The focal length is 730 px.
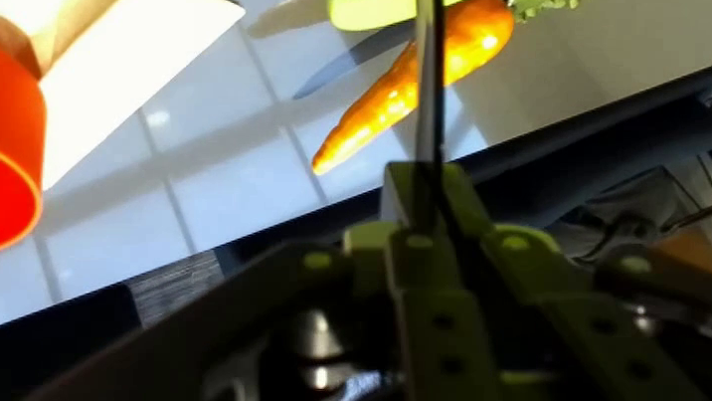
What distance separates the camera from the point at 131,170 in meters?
0.427

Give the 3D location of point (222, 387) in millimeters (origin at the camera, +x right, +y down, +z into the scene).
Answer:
(-18, 25, 98)

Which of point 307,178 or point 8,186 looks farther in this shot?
point 307,178

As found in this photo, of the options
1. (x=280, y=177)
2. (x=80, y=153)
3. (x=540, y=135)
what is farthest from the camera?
(x=540, y=135)

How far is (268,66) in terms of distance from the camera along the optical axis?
390 millimetres

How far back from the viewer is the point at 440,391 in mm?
87

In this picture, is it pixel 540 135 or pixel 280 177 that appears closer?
pixel 280 177

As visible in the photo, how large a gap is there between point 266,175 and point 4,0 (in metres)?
0.285

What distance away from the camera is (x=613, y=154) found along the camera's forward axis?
222.6 cm

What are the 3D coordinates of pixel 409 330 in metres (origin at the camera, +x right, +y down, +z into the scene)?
(0.007, 0.017, 0.098)

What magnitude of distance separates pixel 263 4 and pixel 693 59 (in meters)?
0.569

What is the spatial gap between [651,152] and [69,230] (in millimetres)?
2107

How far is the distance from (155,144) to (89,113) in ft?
0.219

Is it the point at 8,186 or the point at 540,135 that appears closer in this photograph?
the point at 8,186

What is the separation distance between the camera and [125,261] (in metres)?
0.547

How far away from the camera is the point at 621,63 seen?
0.663m

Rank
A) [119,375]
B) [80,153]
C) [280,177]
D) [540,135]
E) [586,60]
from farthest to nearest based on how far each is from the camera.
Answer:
[540,135], [586,60], [280,177], [80,153], [119,375]

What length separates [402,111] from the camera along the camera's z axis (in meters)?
0.400

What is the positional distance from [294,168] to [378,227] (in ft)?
1.297

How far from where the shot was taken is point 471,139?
2.180 ft

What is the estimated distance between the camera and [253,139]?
462mm

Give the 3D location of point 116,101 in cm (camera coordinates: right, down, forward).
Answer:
(-11.8, -4.8, 34.8)
